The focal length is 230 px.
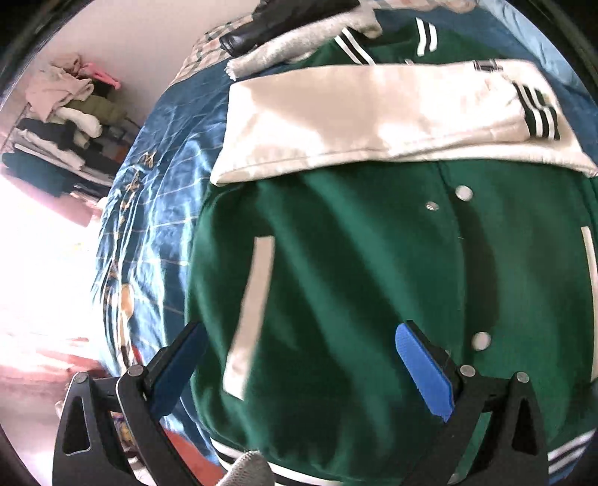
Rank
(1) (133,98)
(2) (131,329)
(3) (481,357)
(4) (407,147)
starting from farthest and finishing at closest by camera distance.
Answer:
(1) (133,98), (2) (131,329), (4) (407,147), (3) (481,357)

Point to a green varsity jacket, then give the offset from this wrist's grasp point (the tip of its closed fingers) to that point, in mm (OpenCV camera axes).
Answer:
(355, 269), offset (42, -21, 41)

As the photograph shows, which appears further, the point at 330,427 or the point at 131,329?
the point at 131,329

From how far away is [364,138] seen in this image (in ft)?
0.623

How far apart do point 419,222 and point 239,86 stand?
0.305 metres

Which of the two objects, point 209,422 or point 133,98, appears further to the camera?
point 133,98

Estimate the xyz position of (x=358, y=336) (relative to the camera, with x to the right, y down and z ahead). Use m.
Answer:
(0.042, 0.062, 0.154)

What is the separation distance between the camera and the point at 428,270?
14.9 cm

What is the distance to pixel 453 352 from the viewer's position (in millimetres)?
123

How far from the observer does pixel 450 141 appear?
0.158 metres

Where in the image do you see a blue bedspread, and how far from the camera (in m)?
[161, 194], 0.355 m

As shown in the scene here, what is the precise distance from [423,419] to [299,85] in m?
0.367

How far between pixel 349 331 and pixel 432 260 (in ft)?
0.267

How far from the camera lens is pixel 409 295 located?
14.9 cm

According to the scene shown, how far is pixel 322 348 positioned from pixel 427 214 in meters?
0.134

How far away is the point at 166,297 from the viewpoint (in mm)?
262

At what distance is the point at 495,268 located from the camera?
12.9 cm

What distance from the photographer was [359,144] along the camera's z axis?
19.0 cm

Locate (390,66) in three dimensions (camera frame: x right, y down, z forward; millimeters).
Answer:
(115, -239, 206)
